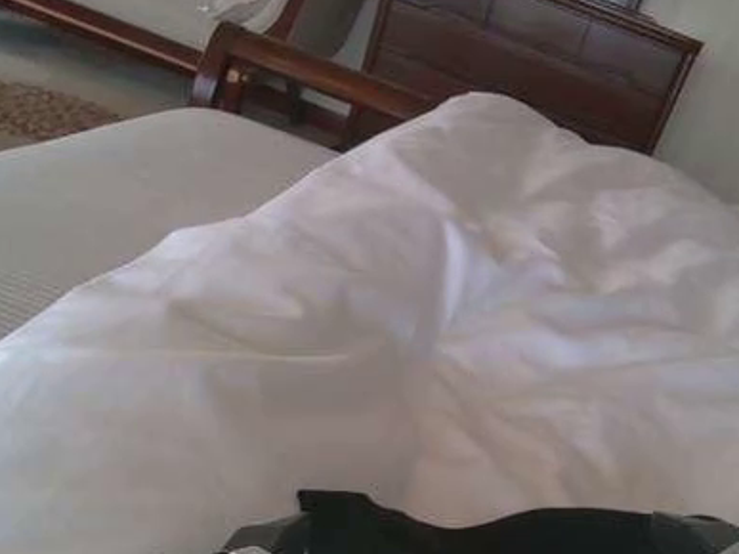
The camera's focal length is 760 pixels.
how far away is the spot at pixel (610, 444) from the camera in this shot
about 423 millimeters

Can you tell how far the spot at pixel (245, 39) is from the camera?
about 1541 millimeters

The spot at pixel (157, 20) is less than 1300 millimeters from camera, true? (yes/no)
no

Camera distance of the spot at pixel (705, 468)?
about 424 millimeters

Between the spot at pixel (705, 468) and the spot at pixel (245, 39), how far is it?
about 1328 millimeters

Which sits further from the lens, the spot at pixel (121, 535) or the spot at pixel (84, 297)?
the spot at pixel (84, 297)

